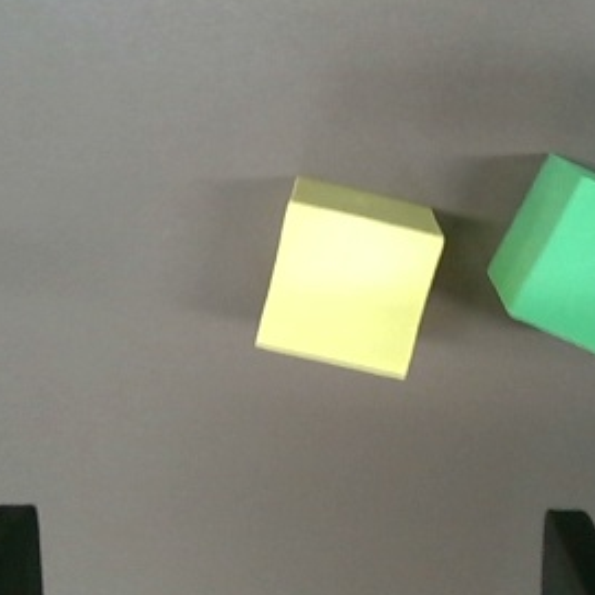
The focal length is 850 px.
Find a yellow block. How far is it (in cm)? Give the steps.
Position in the image: (354, 264)
Endpoints: (276, 261), (426, 296)
Span in pixels = sqrt((426 - 276)^2 + (296 - 261)^2) = 154 px
Physical span ≈ 6.0 cm
Depth = focal length * physical span / span in pixels = 850 * 6.0 / 154 = 33.1 cm
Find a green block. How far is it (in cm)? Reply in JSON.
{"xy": [593, 264], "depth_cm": 33.2}
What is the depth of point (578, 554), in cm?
13.2
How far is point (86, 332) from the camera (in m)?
0.404
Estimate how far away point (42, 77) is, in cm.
37.6
